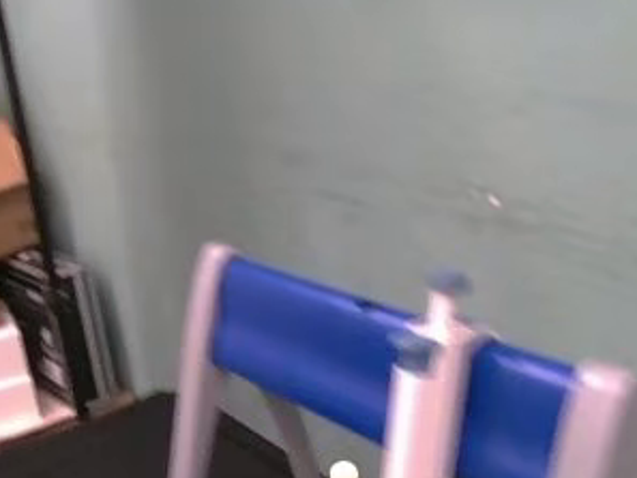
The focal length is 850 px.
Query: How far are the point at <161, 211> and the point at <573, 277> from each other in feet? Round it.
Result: 3 feet
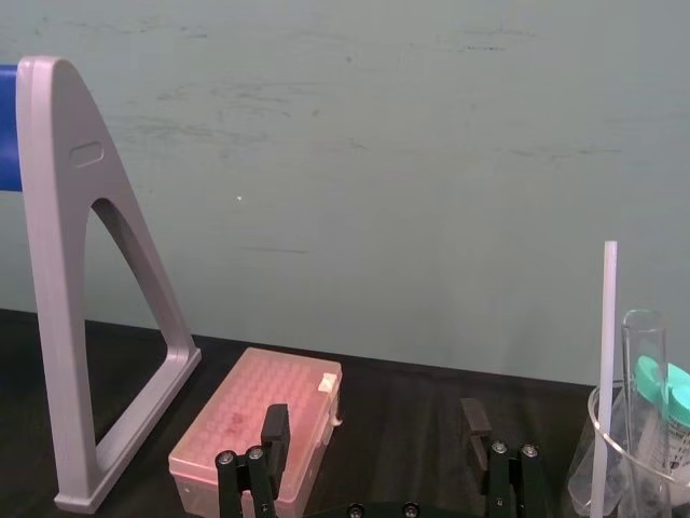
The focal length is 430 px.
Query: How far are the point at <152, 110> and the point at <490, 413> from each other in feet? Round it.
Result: 2 feet
